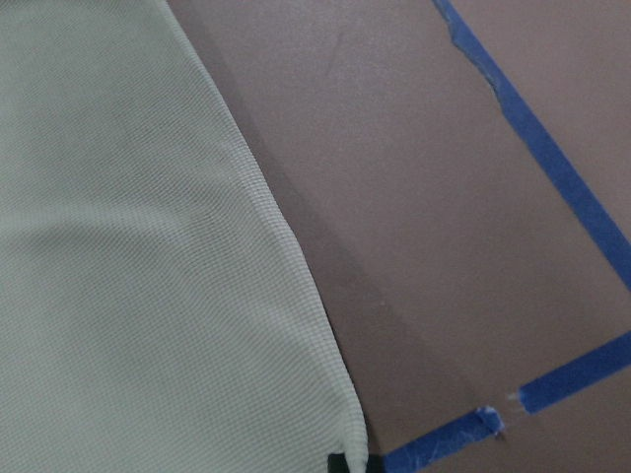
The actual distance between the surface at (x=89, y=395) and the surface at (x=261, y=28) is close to 7.5 inches.
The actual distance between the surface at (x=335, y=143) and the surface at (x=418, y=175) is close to 1.6 inches.
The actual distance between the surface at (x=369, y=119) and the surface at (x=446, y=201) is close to 2.0 inches.
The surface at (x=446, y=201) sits 7.4 inches from the camera.
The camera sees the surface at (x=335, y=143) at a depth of 8.1 inches.
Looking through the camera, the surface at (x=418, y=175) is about 7.6 inches away.
